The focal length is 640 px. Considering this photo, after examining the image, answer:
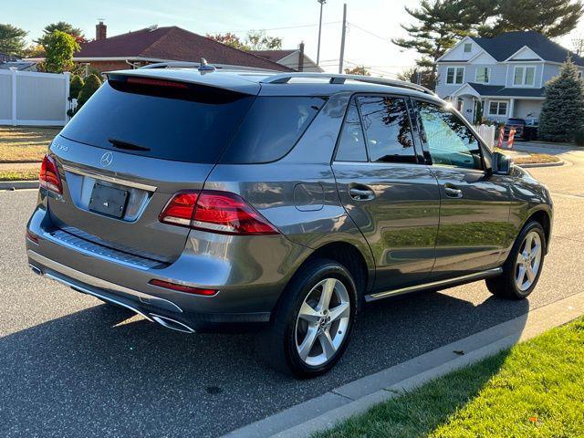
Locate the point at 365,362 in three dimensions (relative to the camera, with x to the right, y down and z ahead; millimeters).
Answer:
(527, 1031, 4570)

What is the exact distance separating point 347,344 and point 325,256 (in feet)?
2.28

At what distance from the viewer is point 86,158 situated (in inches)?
155

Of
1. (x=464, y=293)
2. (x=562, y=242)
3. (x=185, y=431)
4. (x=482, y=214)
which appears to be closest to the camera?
(x=185, y=431)

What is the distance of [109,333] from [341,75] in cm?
251

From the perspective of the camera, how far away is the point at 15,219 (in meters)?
8.52

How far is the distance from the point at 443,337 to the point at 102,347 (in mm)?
2672

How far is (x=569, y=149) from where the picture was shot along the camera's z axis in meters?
39.5

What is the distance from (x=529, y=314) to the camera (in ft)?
18.9

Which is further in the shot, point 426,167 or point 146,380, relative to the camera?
point 426,167

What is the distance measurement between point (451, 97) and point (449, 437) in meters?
59.2

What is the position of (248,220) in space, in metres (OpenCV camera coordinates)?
(-0.24, 0.01, 3.53)

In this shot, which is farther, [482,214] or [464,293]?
[464,293]

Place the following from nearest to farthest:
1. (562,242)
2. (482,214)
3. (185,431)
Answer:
(185,431) < (482,214) < (562,242)

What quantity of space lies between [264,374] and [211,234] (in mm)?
1226

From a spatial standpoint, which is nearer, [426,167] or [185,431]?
[185,431]

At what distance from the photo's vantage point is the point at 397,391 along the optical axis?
3.84 metres

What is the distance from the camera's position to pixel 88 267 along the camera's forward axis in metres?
3.81

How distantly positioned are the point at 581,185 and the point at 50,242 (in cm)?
1708

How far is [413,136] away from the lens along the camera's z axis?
4801 mm

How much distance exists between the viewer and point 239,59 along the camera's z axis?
3597 cm

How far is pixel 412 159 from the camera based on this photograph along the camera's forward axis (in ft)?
15.5

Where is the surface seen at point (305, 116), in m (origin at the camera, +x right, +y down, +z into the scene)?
(0.08, -0.65, 4.01)
